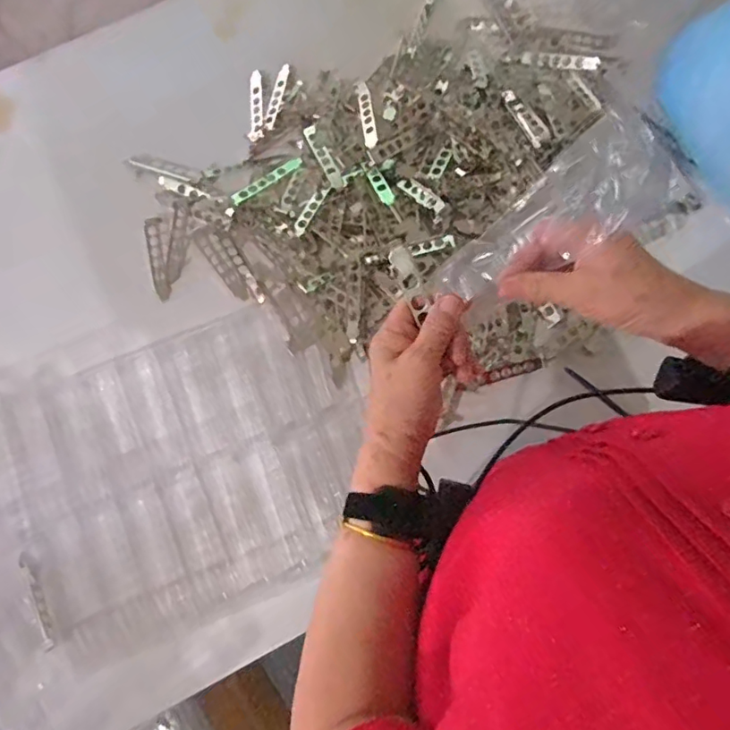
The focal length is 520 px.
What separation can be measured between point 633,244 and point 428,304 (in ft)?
0.505

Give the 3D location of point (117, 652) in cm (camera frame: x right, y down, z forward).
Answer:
(-30.6, 35.6, 64.7)

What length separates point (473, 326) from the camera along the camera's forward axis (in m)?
0.695

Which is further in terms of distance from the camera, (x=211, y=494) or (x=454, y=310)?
(x=211, y=494)

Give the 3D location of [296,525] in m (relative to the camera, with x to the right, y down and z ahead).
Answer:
(-0.087, 0.205, 0.667)

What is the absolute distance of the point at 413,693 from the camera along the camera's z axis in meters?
0.357

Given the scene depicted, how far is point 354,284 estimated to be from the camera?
2.271 ft

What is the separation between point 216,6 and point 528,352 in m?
0.767

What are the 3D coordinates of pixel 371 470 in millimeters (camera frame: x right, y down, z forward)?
(5, 81, 405)

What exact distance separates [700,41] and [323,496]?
0.776 metres

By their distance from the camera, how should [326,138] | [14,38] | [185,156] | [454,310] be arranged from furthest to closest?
[14,38], [185,156], [326,138], [454,310]

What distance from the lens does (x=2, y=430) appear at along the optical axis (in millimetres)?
702

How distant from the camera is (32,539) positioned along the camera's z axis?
0.667 meters

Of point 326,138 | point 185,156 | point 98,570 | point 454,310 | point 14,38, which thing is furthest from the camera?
point 14,38

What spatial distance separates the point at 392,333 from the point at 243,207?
0.415m

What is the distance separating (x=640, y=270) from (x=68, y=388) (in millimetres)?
697

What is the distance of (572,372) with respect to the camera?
26.40 inches

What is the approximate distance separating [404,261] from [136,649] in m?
0.595

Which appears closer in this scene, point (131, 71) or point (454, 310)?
point (454, 310)

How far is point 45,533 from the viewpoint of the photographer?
0.672 metres

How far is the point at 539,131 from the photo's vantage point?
749mm

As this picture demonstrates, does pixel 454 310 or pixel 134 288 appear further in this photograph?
pixel 134 288

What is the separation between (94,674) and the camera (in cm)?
63.4
